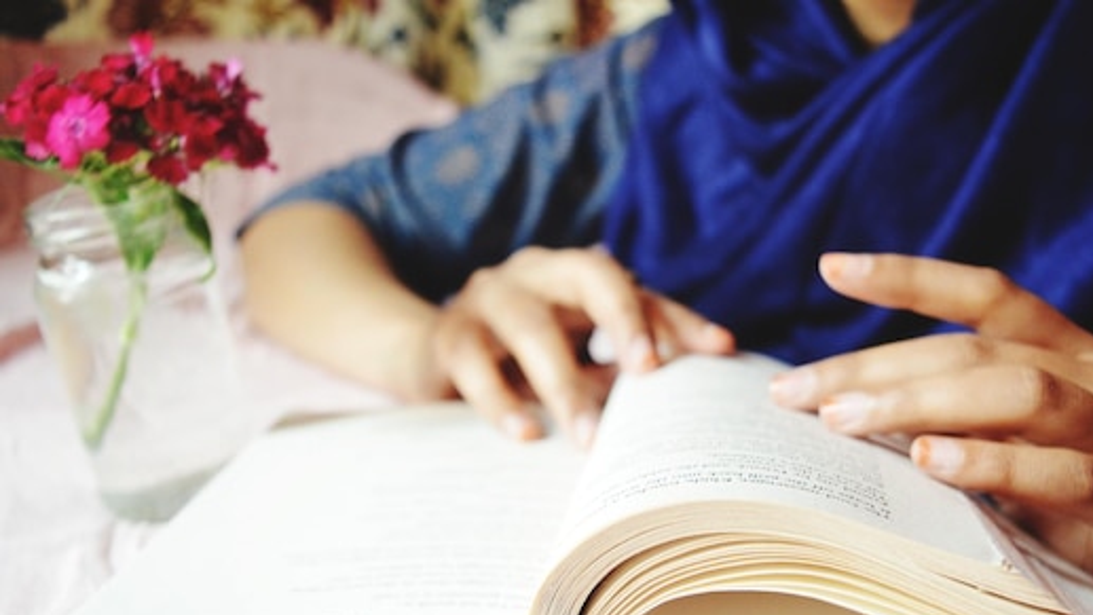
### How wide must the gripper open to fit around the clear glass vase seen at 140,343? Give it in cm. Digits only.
6.7

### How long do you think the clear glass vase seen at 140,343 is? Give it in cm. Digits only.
13.0

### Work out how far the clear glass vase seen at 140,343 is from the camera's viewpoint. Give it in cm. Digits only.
50.9

